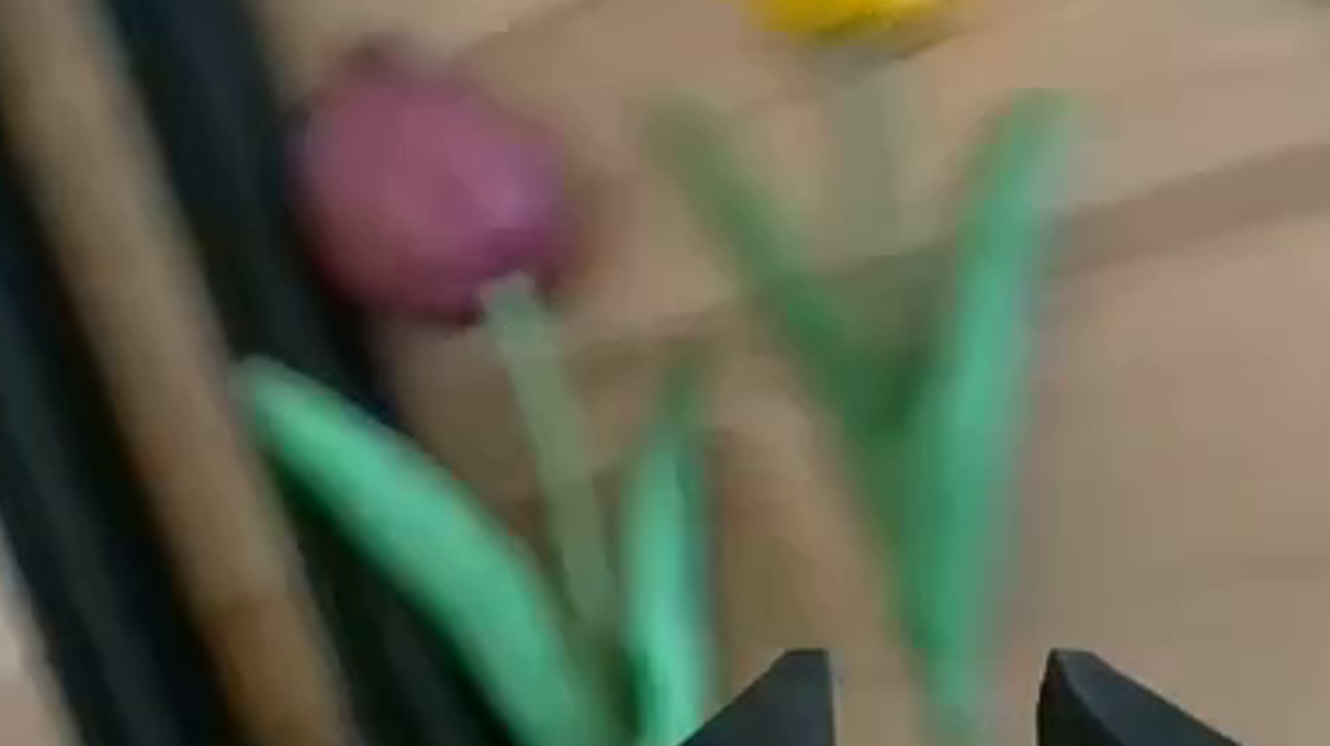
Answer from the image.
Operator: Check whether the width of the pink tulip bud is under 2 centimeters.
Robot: nope
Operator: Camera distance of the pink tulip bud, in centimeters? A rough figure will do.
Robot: about 20 centimeters
